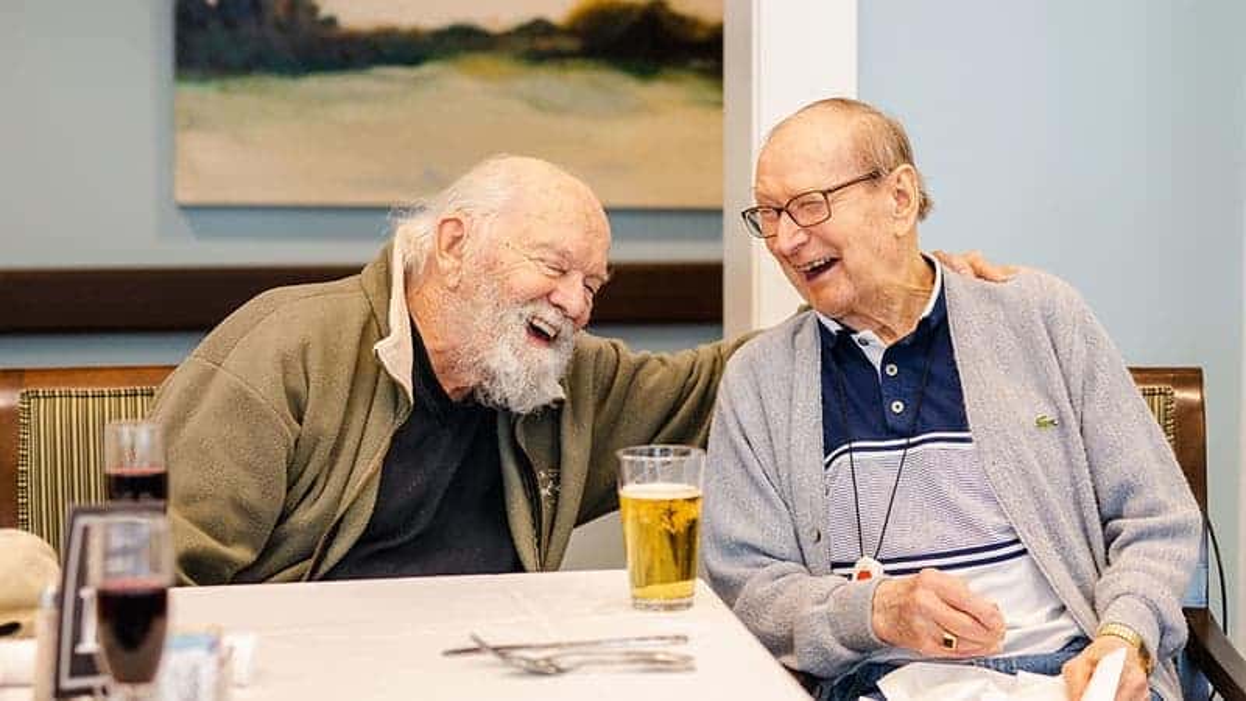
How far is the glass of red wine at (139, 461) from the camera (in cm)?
158.4
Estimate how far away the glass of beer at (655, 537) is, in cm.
179.5
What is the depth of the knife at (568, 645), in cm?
163.8
